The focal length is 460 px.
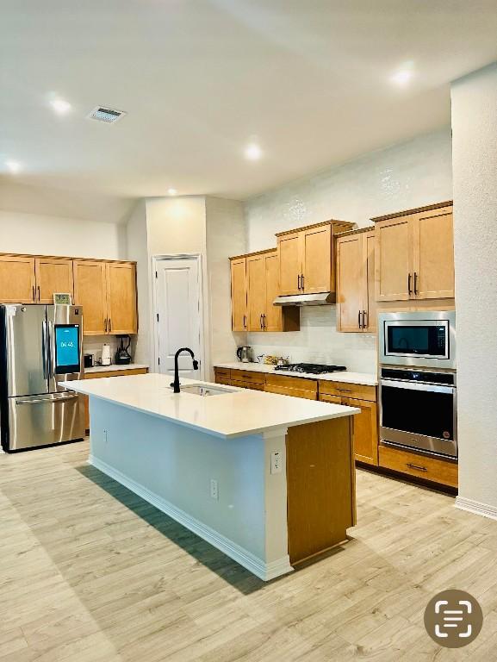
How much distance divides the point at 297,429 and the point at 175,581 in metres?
1.06

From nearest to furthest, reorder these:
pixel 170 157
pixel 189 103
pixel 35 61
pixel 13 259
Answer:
pixel 35 61, pixel 189 103, pixel 170 157, pixel 13 259

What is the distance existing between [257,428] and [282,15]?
227 cm

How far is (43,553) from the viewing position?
2.86 meters

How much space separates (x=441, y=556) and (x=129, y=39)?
141 inches

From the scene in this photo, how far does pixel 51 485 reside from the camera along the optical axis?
161 inches

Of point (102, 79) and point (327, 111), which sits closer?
point (102, 79)

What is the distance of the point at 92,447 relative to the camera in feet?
15.4

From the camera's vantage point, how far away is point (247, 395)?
3408mm

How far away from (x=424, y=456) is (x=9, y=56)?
13.4 ft

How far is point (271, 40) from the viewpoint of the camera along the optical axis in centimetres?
279

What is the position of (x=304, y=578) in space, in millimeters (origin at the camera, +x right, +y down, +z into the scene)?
(303, 1338, 2480)

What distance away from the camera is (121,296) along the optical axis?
21.1 ft

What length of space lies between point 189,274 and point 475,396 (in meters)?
3.98

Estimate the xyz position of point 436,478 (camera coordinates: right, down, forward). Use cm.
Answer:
(148, 116, 362)

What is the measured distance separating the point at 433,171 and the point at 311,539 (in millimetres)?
3376

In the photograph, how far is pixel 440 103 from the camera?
3.67m

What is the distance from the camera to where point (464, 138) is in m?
3.29

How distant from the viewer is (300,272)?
202 inches

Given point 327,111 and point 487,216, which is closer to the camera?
point 487,216

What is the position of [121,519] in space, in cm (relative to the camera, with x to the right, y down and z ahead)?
(-93, 137, 333)

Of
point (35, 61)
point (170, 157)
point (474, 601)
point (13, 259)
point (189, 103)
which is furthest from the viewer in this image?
point (13, 259)

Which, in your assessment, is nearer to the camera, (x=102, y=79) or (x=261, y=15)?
(x=261, y=15)
